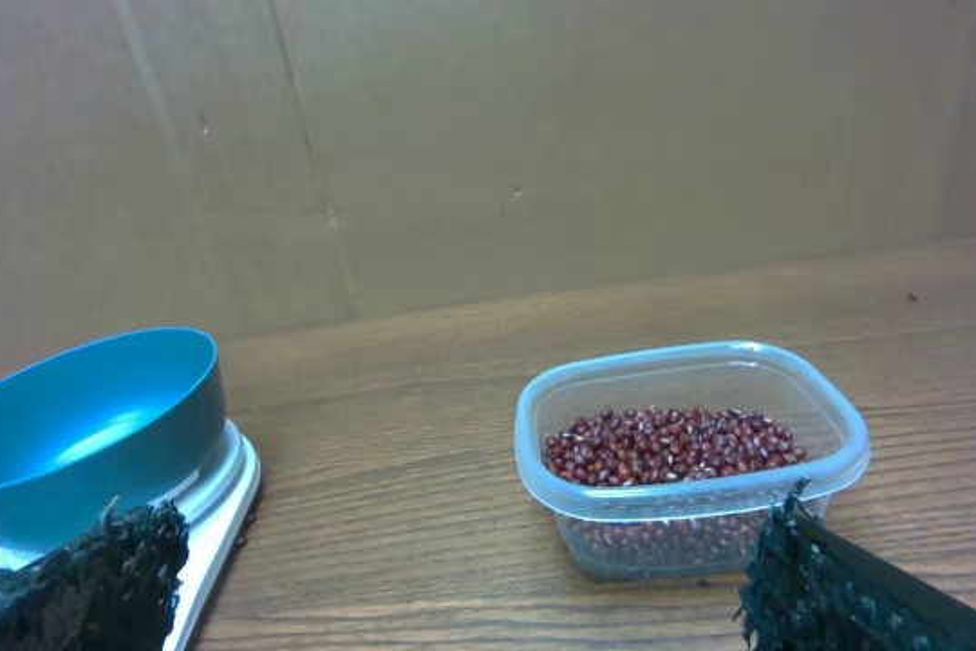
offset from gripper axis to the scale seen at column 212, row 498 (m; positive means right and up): -0.16, -0.17
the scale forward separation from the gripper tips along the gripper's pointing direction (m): 0.20
